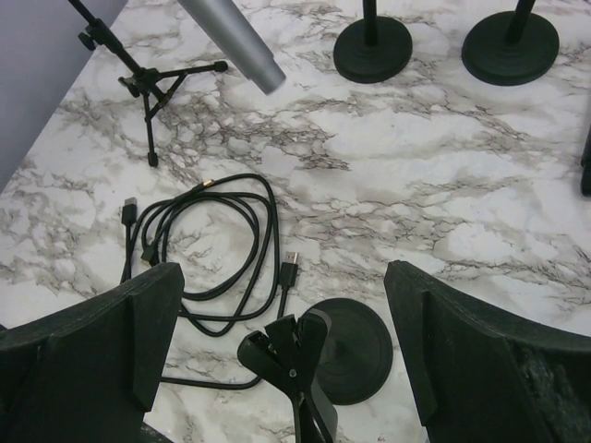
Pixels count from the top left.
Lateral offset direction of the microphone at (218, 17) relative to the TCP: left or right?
Left.
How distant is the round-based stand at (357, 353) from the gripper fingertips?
Looks like 26.2 centimeters.
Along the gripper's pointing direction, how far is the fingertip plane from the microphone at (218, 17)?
Roughly 23.8 centimeters.
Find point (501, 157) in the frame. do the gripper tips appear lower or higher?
In the frame, the gripper tips appear lower than point (501, 157).
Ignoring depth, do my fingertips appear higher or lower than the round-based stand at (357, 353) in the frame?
In the frame, the fingertips appear higher than the round-based stand at (357, 353).
